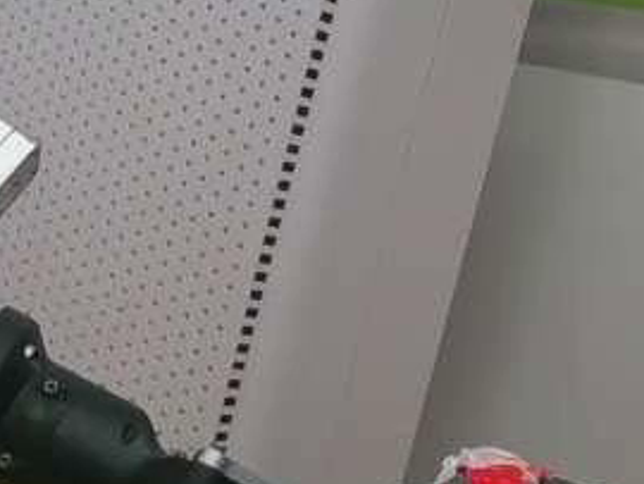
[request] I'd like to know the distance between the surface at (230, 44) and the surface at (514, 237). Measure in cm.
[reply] approximately 53.6 centimeters
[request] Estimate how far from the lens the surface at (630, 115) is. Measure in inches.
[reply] approximately 42.2 inches
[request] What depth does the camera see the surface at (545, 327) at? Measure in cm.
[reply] approximately 111.2 centimeters
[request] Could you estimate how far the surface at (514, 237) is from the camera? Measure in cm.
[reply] approximately 114.6 centimeters
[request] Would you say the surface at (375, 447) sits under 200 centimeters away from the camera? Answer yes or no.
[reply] yes
